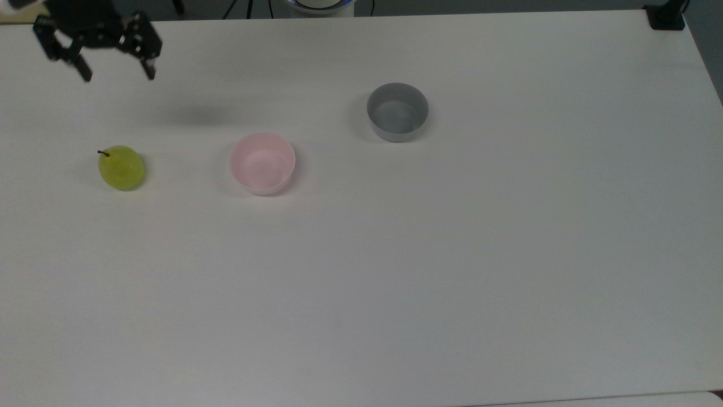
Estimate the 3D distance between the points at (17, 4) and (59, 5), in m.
0.049
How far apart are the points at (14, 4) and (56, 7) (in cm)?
5.2
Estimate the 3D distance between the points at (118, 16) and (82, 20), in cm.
5.5
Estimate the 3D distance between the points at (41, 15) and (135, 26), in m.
0.122
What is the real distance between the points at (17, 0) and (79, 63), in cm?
16.3
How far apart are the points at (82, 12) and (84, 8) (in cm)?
0.7
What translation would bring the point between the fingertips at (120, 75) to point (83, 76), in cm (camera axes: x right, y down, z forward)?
-4.5, 0.5, -1.7
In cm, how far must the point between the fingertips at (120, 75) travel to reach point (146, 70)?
5.0
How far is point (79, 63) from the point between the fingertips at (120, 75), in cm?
5.4
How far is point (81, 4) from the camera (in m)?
0.592
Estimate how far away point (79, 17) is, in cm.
60.3
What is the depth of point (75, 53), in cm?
67.4
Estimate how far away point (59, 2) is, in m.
0.583
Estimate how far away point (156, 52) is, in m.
0.684
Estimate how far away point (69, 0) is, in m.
0.583
